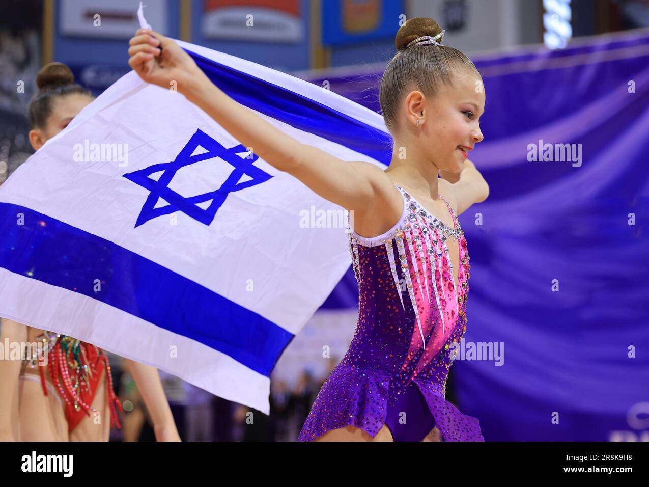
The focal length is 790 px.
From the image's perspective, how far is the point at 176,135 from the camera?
2.56 metres

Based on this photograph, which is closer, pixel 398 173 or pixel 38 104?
pixel 398 173

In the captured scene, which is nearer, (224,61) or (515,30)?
(224,61)

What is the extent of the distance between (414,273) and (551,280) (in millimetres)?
2973

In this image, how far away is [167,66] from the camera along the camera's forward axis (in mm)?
1507

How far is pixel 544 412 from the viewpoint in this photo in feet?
15.0

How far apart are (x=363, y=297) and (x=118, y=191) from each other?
998 millimetres

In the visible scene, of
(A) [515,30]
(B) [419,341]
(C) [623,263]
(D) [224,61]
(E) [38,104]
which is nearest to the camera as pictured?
(B) [419,341]

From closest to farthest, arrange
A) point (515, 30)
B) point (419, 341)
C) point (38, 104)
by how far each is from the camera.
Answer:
point (419, 341) → point (38, 104) → point (515, 30)

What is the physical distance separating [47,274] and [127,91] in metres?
0.75

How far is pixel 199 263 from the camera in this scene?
8.49ft

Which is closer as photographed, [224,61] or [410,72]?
[410,72]

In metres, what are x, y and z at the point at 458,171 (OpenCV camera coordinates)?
(0.34, -0.18, 2.02)

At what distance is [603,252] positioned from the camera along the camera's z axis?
14.5ft

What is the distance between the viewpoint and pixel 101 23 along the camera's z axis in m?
8.18

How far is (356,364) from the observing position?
1.87 meters

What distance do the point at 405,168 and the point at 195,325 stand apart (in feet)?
3.17

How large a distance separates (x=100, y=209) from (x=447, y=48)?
1.21 meters

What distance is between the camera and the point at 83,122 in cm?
235

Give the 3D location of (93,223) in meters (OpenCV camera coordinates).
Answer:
(-0.73, -0.06, 2.50)

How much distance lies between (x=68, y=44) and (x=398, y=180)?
7.11m

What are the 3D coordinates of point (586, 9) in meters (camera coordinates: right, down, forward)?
(2.47, -2.20, 7.41)
